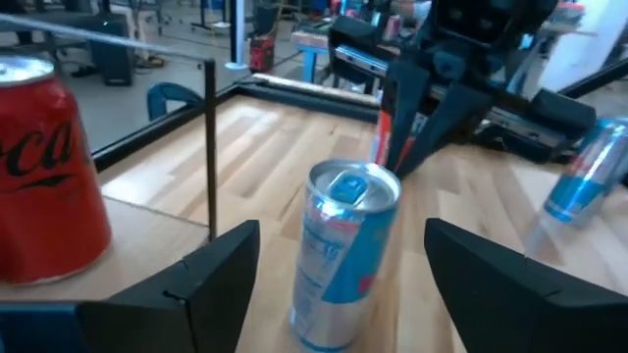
How far are the pincers' tips from the red Coca-Cola can at (55, 230)? A rough figure will do. Use a full sentence.
The gap between the jaw tips and the red Coca-Cola can at (55, 230) is about 174 mm.
